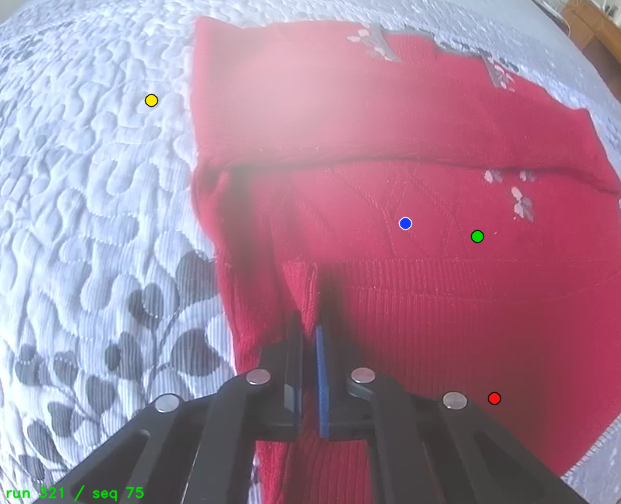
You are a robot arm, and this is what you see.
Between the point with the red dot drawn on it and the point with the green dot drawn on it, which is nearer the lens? point with the red dot drawn on it
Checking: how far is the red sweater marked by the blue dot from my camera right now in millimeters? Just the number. 151
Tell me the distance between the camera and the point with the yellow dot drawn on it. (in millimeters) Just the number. 161
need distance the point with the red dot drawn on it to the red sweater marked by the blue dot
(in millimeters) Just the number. 108
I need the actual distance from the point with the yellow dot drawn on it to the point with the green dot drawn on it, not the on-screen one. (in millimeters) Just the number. 229
